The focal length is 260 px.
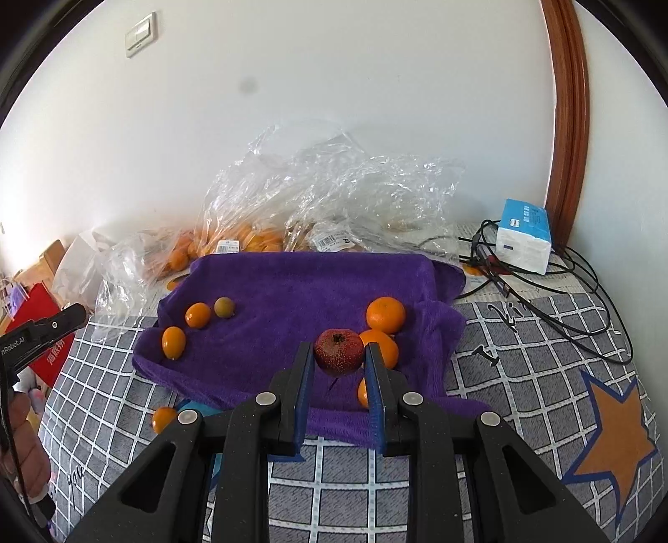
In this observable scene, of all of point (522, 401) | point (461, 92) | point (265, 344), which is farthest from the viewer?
point (461, 92)

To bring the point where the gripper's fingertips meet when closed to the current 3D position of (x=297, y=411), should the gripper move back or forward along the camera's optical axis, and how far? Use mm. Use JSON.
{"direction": "back", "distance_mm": 55}

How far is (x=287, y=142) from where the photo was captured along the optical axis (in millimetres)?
378

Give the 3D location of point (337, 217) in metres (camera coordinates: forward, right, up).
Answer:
(0.370, -0.002, 0.098)

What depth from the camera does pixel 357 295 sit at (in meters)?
0.307

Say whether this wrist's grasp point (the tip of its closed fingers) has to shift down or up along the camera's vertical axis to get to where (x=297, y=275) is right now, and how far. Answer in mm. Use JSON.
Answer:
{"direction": "up", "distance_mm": 49}

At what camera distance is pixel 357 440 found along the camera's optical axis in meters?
0.176

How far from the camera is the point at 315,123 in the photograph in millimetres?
359

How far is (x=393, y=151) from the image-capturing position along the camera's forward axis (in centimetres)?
38.0

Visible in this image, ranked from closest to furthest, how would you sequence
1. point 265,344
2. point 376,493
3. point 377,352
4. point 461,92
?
point 377,352 → point 376,493 → point 265,344 → point 461,92

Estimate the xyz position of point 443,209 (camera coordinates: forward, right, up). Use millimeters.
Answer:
(355, 157, 113)

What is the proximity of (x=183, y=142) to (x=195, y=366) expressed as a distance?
408 mm

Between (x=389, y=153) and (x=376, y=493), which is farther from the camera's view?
(x=389, y=153)

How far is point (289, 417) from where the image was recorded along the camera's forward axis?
71 millimetres

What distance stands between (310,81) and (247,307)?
1.176 feet

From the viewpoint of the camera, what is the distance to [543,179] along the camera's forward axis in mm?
366

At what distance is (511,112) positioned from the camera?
30.2 centimetres

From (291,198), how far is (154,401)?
14.01 inches

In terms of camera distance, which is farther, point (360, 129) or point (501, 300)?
point (360, 129)

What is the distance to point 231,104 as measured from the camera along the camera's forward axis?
1.094 feet

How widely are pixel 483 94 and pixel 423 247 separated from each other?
300 millimetres

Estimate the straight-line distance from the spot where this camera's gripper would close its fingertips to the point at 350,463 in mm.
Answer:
113

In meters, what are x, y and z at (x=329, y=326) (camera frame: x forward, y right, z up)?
(0.277, -0.011, -0.045)

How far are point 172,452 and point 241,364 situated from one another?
209 mm

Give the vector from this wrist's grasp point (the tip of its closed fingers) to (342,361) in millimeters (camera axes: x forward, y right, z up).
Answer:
(-20, 1, 3)

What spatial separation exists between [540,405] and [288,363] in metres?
0.254

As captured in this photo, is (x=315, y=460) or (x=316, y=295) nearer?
(x=315, y=460)
